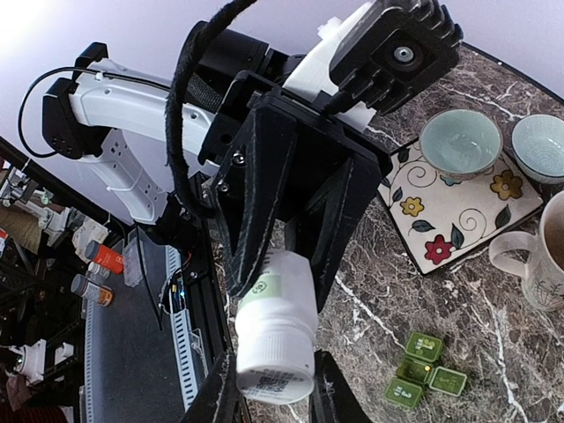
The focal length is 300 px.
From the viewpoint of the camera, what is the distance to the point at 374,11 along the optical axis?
0.09 meters

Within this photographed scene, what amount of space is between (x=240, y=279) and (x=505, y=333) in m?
0.35

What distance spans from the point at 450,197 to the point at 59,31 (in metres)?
0.77

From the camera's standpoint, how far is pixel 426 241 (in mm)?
369

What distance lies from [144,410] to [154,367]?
9.3cm

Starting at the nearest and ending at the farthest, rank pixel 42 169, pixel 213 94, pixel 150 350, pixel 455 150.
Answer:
pixel 213 94, pixel 455 150, pixel 150 350, pixel 42 169

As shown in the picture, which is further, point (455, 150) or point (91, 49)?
point (455, 150)

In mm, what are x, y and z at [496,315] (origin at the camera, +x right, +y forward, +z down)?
(268, 281, 124)

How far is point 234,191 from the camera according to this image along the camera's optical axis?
5.96 inches

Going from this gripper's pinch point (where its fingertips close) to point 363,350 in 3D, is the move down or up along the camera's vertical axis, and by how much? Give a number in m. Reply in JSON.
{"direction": "down", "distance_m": 0.127}

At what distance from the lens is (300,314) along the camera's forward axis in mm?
94

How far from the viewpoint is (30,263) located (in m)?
2.80

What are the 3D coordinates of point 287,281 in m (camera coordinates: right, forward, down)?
(0.005, 0.104, 0.024)

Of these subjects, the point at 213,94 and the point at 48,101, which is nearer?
the point at 213,94

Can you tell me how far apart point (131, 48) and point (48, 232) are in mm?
1023

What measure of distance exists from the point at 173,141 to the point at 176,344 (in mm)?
503

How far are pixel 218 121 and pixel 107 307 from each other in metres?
0.73

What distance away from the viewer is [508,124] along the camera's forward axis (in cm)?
38.0

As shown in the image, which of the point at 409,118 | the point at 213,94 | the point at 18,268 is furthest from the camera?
the point at 18,268

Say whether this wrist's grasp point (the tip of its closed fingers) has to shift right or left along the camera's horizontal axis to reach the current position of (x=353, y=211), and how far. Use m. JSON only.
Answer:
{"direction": "right", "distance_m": 0.035}

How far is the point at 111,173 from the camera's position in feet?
1.27

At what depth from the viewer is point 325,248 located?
123 millimetres

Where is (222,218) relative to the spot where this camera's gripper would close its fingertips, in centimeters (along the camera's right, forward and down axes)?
(-2.5, 5.1, -4.9)

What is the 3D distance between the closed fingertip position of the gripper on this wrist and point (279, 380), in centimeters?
1.5

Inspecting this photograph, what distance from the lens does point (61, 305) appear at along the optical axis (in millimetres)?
2508

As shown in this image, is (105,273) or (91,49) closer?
(91,49)

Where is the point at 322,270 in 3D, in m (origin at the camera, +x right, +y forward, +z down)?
(0.020, 0.120, 0.024)
